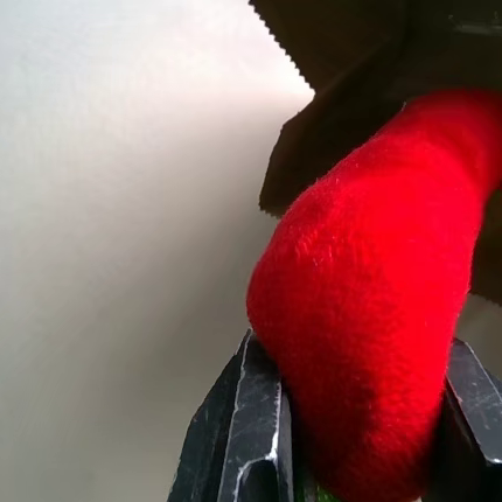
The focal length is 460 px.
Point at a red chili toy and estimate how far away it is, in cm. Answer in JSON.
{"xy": [382, 292], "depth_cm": 6.0}
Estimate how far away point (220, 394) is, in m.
0.064
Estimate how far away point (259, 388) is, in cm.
6.4
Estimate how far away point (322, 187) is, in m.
0.073
